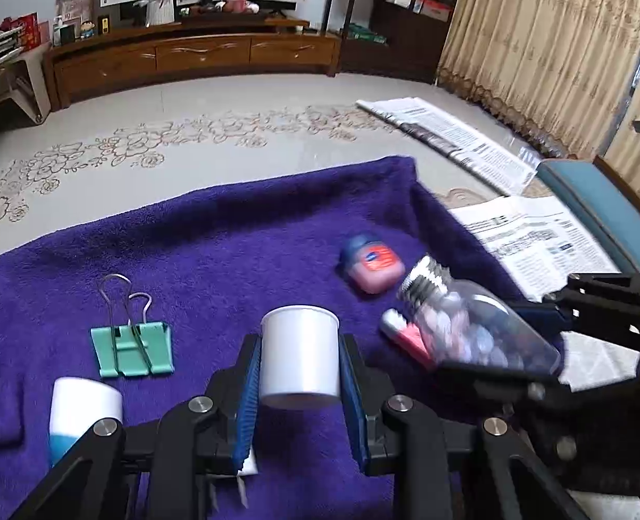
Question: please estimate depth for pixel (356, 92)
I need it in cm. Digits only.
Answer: 177.2

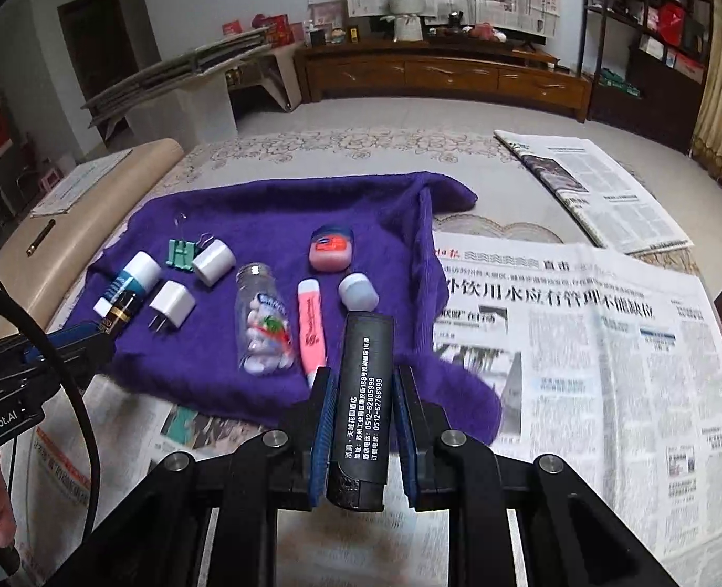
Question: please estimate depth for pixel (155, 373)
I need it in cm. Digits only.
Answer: 17.9

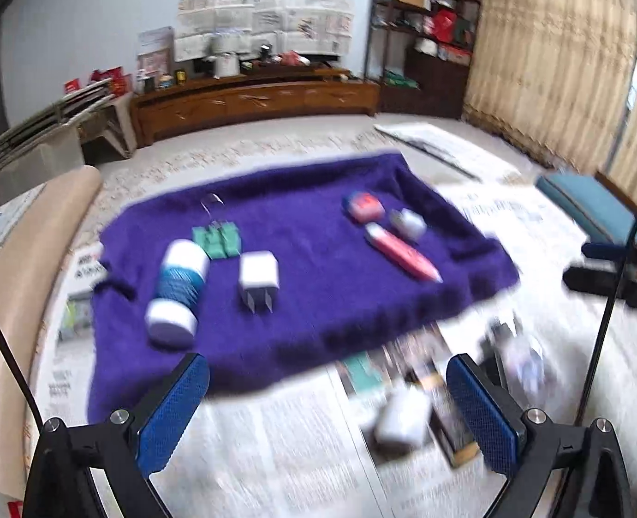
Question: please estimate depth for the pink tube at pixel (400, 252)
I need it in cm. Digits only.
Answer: 24.3

